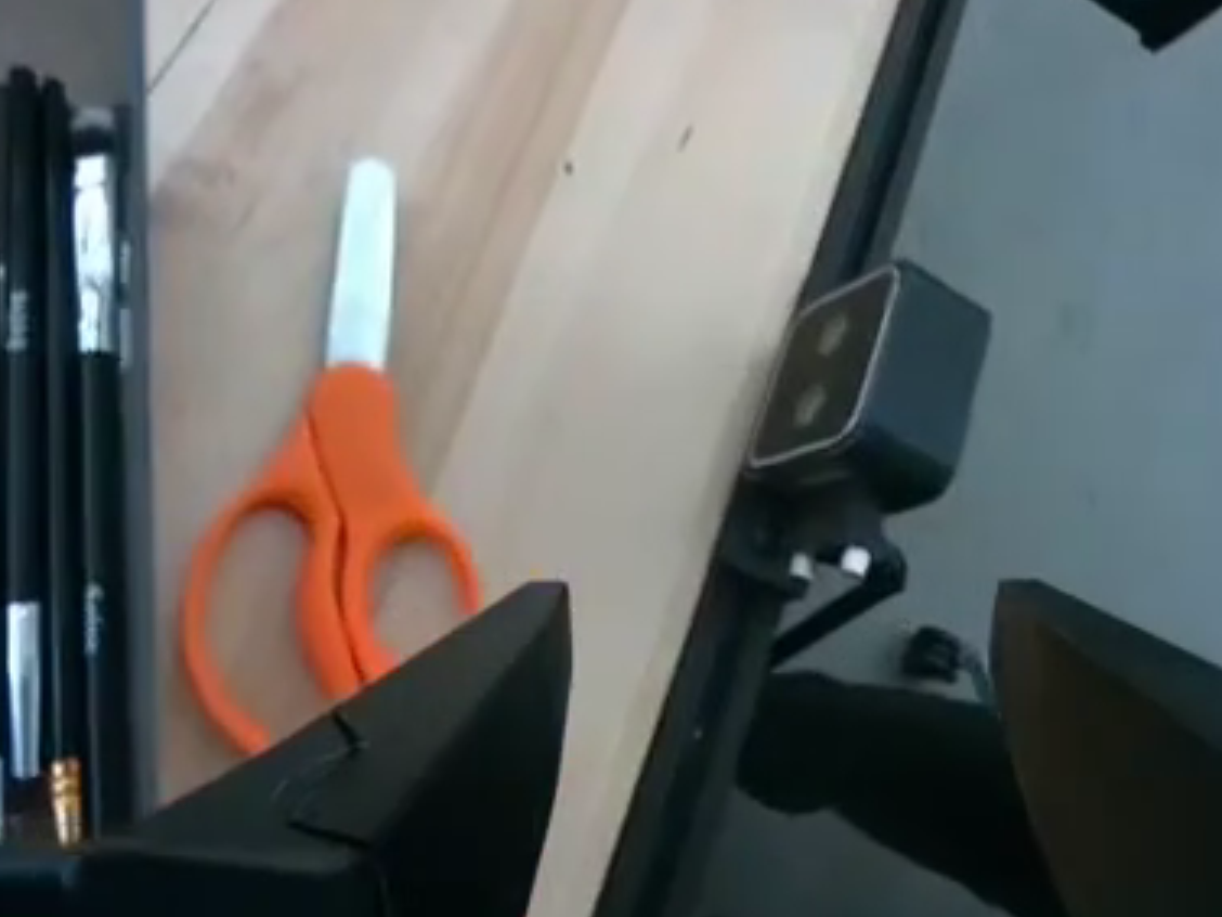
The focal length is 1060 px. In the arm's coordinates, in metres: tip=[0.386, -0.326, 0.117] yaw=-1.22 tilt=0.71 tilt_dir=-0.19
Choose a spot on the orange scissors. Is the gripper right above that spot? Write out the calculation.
Orange scissors: at (336, 479)
Where the gripper would land: (503, 660)
Error right in the picture ≈ -0.036 m
Error up in the picture ≈ 0.035 m
Picture right, in the arm's axes = (cos(yaw), sin(yaw)) = (cos(-1.22), sin(-1.22)) = (0.344, -0.939)
Picture up, in the arm's axes = (-sin(yaw), cos(yaw)) = (0.939, 0.344)
Move = error right · picture right + error up · picture up = -0.036 · (0.344, -0.939) + 0.035 · (0.939, 0.344) = (0.020, 0.046) m
New position = tip + move = (0.386, -0.326) + (0.020, 0.046) = (0.406, -0.280) m
Distance to move = √(0.020² + 0.046²) = 0.050 m
Lined up (within 0.02 m)? 0.050 ≥ 0.02, so no
